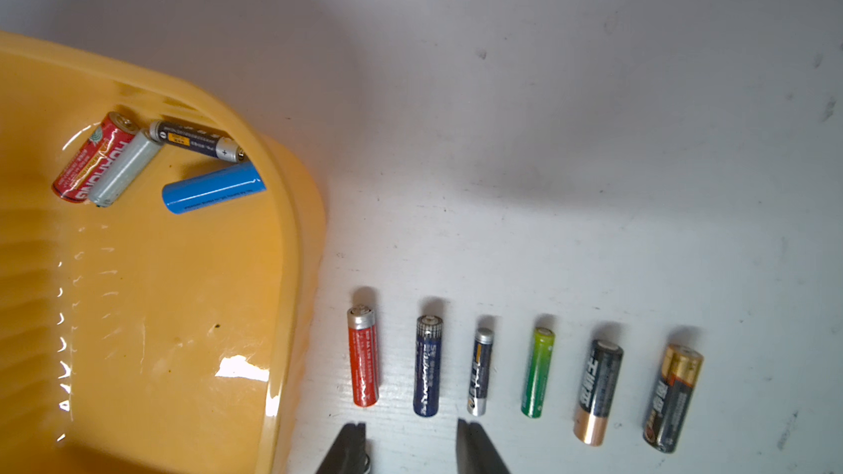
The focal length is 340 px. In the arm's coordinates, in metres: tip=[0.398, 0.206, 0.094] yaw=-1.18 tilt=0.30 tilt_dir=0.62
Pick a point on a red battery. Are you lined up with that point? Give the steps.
Red battery: at (115, 131)
Going straight down, the gripper lands at: (417, 335)
Error right in the image ≈ -0.138 m
Error up in the image ≈ 0.089 m
Image right, in the arm's axes = (cos(yaw), sin(yaw)) = (cos(-1.18), sin(-1.18)) = (0.381, -0.925)
Image up, in the arm's axes = (-sin(yaw), cos(yaw)) = (0.925, 0.381)
Move = error right × image right + error up × image up = -0.138 × (0.381, -0.925) + 0.089 × (0.925, 0.381) = (0.030, 0.162) m
New position = tip + move = (0.398, 0.206) + (0.030, 0.162) = (0.428, 0.368) m
Length of the move = √(0.030² + 0.162²) = 0.165 m
Lined up (within 0.02 m)? 0.165 ≥ 0.02, so no
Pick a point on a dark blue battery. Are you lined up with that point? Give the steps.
Dark blue battery: at (428, 322)
Going straight down, the gripper lands at: (417, 335)
Error right in the image ≈ 0.005 m
Error up in the image ≈ 0.005 m
Image right, in the arm's axes = (cos(yaw), sin(yaw)) = (cos(-1.18), sin(-1.18)) = (0.381, -0.925)
Image up, in the arm's axes = (-sin(yaw), cos(yaw)) = (0.925, 0.381)
Move = error right × image right + error up × image up = 0.005 × (0.381, -0.925) + 0.005 × (0.925, 0.381) = (0.007, -0.003) m
New position = tip + move = (0.398, 0.206) + (0.007, -0.003) = (0.405, 0.203) m
Length of the move = √(0.007² + (-0.003)²) = 0.008 m
Lined up (within 0.02 m)? 0.008 < 0.02, so yes
